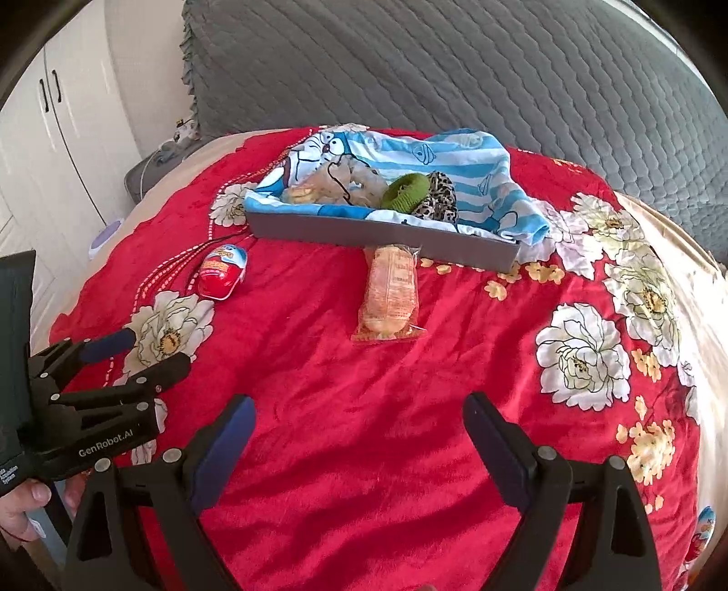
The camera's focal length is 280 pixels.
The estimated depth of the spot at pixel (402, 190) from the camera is 10.2 inches.
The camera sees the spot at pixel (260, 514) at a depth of 5.4 inches.
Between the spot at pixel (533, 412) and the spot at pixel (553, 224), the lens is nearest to the spot at pixel (533, 412).
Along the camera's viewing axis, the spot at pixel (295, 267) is 10.9 inches out.
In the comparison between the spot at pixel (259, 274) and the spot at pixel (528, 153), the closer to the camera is the spot at pixel (259, 274).
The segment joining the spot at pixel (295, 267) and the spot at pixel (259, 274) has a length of 1.5 inches.
